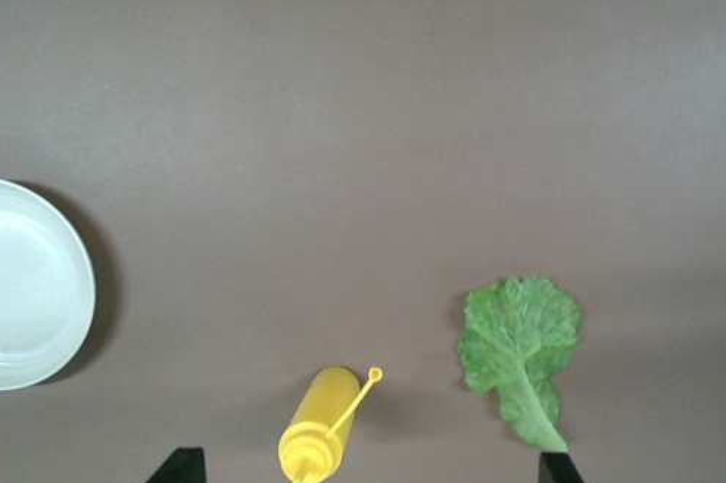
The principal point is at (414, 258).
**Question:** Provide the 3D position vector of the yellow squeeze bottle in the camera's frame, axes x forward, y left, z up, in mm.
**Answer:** (409, 72, -130)

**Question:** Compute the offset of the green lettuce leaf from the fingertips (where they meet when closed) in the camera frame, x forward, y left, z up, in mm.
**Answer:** (369, -109, -7)

